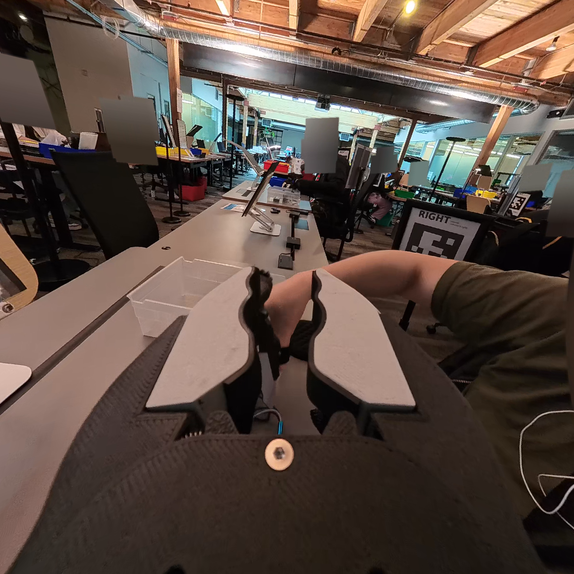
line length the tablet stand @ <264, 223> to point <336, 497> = 1.37 m
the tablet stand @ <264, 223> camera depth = 1.35 m
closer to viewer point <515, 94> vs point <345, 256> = point <345, 256>
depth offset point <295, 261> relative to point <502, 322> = 0.73 m
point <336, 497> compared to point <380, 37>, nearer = point <336, 497>
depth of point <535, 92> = 4.82 m
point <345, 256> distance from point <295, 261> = 2.22 m
